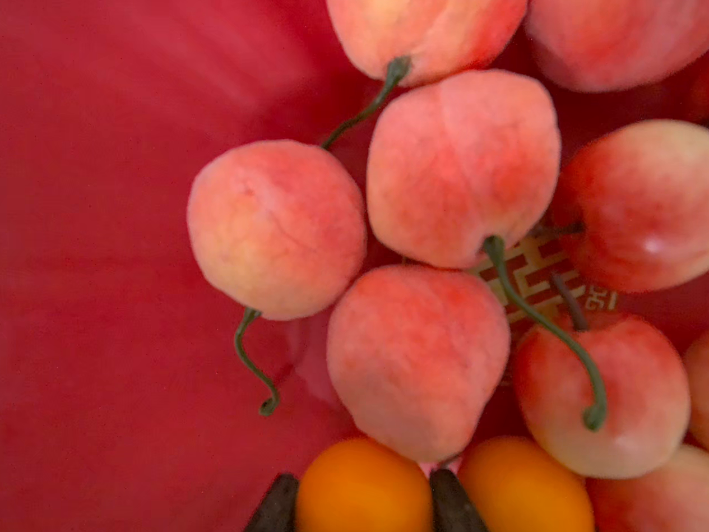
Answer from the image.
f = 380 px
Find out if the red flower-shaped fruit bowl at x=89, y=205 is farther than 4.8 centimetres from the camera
Yes
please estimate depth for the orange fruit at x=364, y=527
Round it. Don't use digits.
Seven centimetres
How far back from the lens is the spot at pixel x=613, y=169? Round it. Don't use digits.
Eight centimetres
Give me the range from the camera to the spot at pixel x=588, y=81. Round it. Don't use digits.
Eight centimetres
